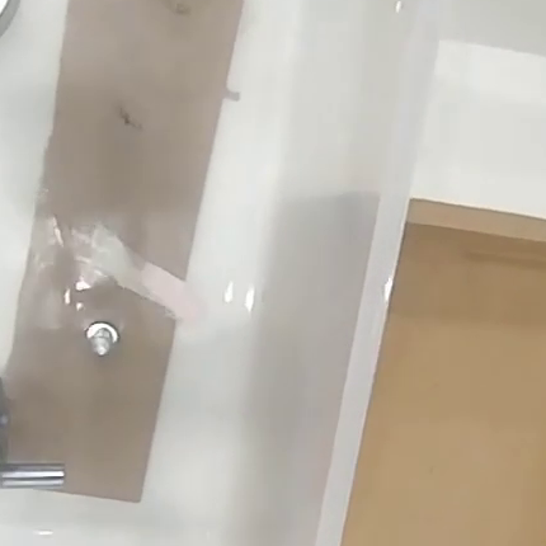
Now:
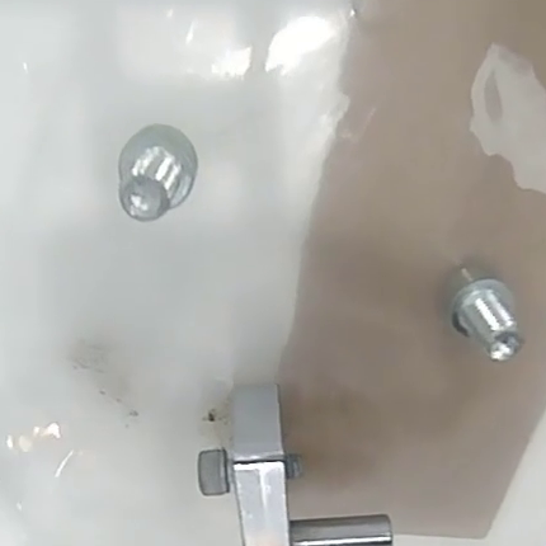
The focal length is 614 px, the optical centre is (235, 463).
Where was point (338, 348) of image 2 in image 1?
[36, 360]
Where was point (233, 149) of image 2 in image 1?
out of view
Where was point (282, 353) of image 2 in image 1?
[5, 359]
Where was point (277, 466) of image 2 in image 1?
out of view
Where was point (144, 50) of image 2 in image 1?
out of view
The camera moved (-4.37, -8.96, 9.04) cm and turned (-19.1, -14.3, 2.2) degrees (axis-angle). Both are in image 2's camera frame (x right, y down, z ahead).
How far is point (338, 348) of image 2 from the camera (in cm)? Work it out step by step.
Match in image 1: (36, 360)
Lens distortion: small
Corrected for the turn = (36, 360) rotated by (19.1, 14.3, -2.2) degrees = (176, 145)
Shift in y = 145 - 348 = -203 px
Pixels from centre = 145 - 463 = -318 px
Depth = (focal length × move down - pixels from centre × move ahead) / shift = (614 × (-8.96) - (-318) × 9.04) / (-203) = (-5501.44 - (-2874.72)) / (-203) = -2626.72 / (-203) = 12.9 cm
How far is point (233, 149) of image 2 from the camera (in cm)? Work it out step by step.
Match in image 1: out of view, so can't triangulate
Depth by eye ≈ 10.2 cm
